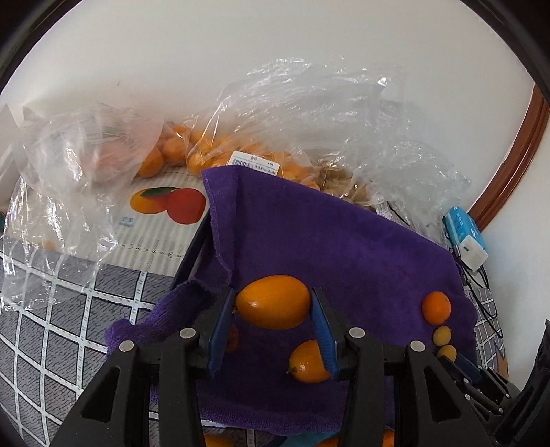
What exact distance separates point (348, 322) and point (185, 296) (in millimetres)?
91

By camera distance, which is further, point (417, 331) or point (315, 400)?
point (417, 331)

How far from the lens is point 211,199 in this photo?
0.539 ft

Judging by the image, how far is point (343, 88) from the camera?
18.8 centimetres

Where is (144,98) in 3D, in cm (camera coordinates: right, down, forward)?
(-19.4, -21.3, 22.5)

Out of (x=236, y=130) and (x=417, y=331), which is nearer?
(x=417, y=331)

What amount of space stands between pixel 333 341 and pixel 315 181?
0.698 ft

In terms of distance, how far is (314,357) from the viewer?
11.3 cm

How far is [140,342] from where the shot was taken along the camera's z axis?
0.079 metres

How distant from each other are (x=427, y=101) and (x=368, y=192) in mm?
228

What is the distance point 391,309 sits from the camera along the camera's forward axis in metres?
0.182

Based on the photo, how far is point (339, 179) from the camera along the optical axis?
0.256 meters

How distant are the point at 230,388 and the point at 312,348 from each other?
2.32 inches

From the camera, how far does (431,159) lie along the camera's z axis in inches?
9.26

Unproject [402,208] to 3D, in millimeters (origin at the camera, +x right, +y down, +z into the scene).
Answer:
(179, -42, 250)

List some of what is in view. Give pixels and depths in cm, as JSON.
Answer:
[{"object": "purple towel", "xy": [344, 241], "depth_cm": 22.3}, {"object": "oval orange kumquat", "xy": [273, 302], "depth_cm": 10.1}]

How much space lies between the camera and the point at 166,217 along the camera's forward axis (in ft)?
0.618

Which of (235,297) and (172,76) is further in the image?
(172,76)
